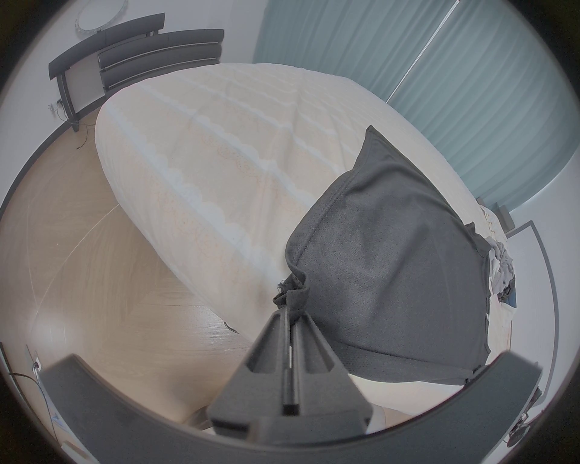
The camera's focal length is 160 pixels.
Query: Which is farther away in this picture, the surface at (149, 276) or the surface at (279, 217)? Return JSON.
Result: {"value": "surface at (149, 276)"}
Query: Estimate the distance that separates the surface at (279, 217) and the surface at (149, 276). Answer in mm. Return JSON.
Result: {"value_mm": 552}
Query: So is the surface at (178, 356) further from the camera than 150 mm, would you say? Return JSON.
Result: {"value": true}
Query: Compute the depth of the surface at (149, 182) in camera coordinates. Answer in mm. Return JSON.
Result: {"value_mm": 116}
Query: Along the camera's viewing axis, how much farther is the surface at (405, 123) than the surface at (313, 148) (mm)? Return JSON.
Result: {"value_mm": 478}
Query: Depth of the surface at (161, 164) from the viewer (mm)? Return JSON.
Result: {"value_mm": 121}
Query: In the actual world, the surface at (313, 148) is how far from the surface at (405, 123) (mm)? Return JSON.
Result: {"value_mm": 975}
